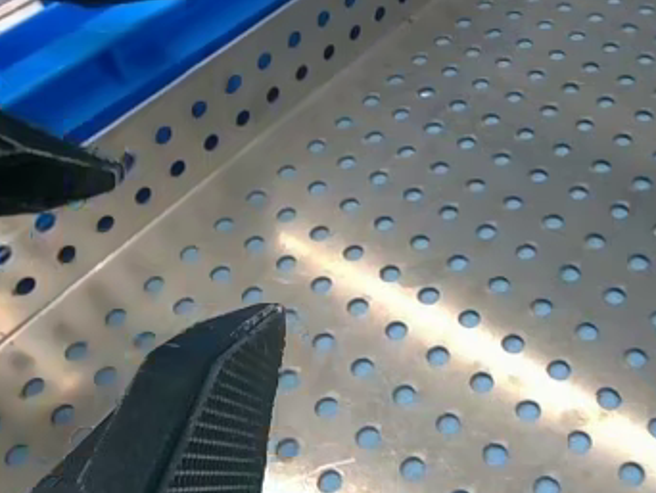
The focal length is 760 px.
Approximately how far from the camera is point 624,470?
192 mm

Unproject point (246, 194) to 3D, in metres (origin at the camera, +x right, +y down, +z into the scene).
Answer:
(-0.029, -0.019, 0.285)

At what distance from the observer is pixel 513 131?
0.285m

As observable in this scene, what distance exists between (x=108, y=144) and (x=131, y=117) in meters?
0.011

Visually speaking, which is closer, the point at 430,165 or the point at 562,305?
the point at 562,305

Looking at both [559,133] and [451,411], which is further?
[559,133]

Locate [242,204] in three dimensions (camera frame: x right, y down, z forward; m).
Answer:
(-0.030, -0.015, 0.283)

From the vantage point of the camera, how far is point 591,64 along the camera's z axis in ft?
1.002

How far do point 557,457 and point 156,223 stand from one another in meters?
0.163

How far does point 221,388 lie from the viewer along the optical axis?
0.261 ft

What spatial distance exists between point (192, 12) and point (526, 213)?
140 mm

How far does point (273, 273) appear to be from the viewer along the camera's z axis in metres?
0.259

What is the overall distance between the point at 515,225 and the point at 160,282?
0.122 meters

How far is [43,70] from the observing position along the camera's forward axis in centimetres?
24.7

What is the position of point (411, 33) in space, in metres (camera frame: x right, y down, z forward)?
(0.038, -0.095, 0.336)

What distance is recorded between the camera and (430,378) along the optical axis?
22.1 centimetres

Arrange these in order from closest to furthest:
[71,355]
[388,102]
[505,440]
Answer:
[505,440]
[71,355]
[388,102]

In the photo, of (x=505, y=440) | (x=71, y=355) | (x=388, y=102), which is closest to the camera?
(x=505, y=440)

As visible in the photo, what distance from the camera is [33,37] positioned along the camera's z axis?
308 mm

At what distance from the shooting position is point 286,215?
0.909 feet

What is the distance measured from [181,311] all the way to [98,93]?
0.260 feet

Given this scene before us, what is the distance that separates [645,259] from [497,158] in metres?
0.070

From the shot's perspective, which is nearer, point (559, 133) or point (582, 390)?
point (582, 390)
